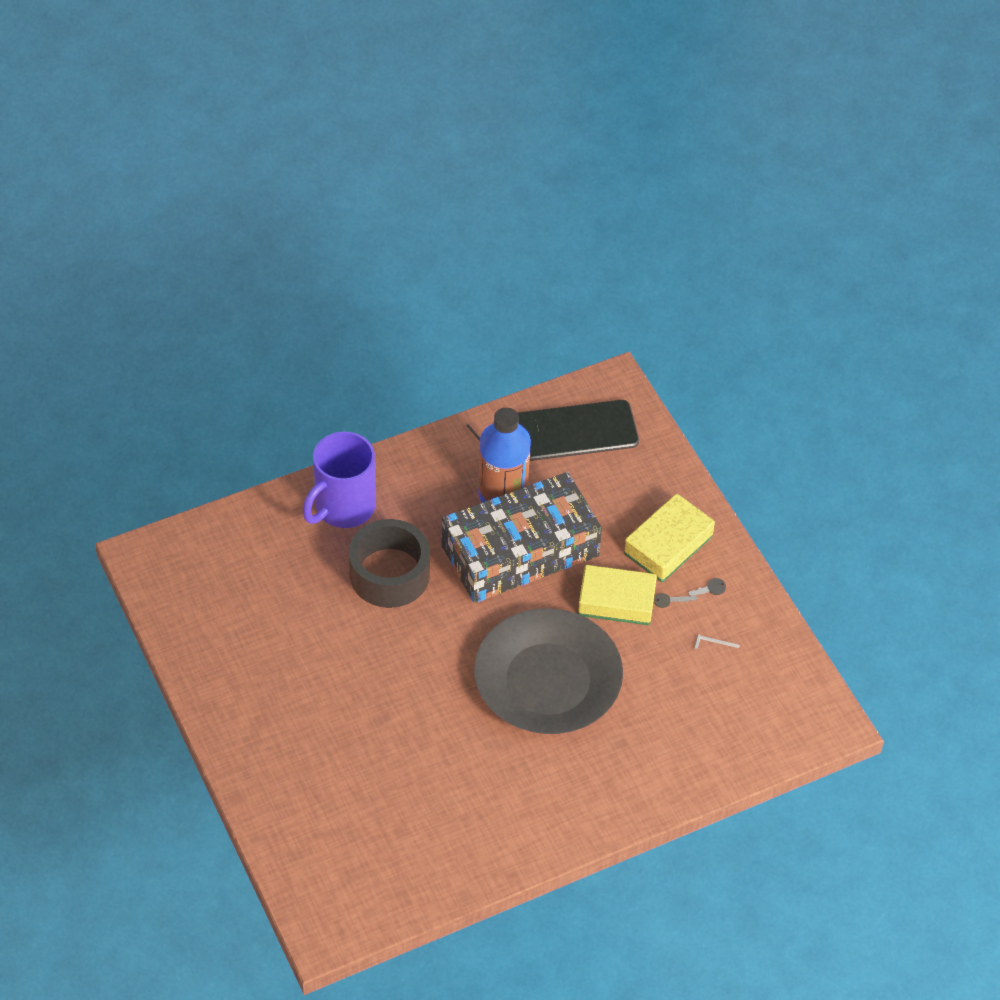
[request] Report the depth value at the phone seen at column 580, row 429.
[reply] About 3.28 m.
[request] what's the real distance the phone seen at column 580, row 429 to pixel column 527, row 26
[reply] About 1.69 m.
[request] How far back from the lens is the box seen at column 521, row 537?
[reply] About 3.12 m.
[request] Estimate depth: the key seen at column 666, row 599.
[reply] About 3.14 m.
[request] Which of pixel column 527, row 26 and pixel column 479, row 606 is the camera farther from?
[reply] Pixel column 527, row 26.
[request] Tell me the distance from the camera to the bottle seen at column 503, row 456.
[reply] About 3.12 m.
[request] Find the real distance, not the image one, between pixel column 636, row 621 and the box seen at column 521, row 537.
[reply] About 0.17 m.
[request] What depth does the camera see pixel column 246, row 462 at?
[reply] About 4.17 m.
